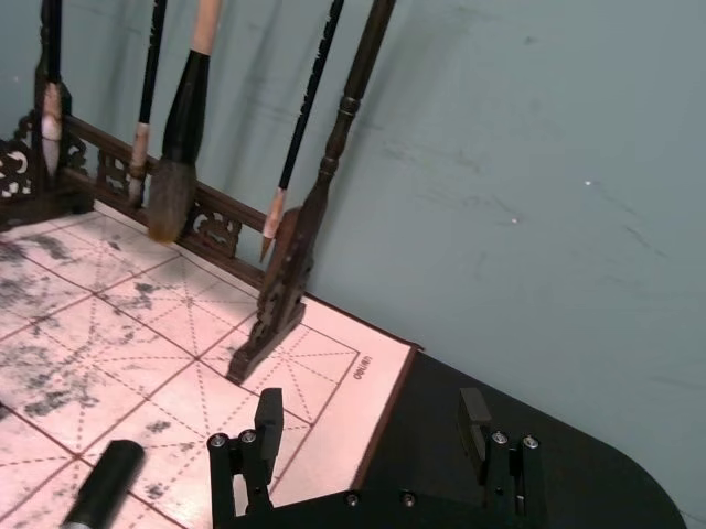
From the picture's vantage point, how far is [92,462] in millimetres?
234

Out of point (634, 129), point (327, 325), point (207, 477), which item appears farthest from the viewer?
point (327, 325)

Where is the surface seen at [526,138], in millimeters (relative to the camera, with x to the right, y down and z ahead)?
(143, -102, 349)

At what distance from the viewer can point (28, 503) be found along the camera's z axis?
0.209 metres

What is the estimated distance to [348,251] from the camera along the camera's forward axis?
432 mm

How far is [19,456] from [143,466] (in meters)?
0.061

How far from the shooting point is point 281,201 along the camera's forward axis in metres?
0.298

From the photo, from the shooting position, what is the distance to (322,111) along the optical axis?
15.47 inches

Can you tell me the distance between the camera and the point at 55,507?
0.693ft

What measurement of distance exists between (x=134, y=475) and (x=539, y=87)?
376 millimetres

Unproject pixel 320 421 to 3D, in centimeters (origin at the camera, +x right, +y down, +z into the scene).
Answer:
(-2.1, 11.2, 30.9)

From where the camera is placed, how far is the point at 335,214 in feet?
1.384

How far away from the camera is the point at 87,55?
1.460ft

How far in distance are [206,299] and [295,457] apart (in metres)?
0.170

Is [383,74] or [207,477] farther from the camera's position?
[383,74]

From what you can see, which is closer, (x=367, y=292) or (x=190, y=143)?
(x=190, y=143)

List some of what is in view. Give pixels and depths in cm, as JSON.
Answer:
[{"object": "marker cap", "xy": [106, 487], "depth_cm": 21.1}]

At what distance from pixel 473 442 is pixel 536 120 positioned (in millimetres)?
286
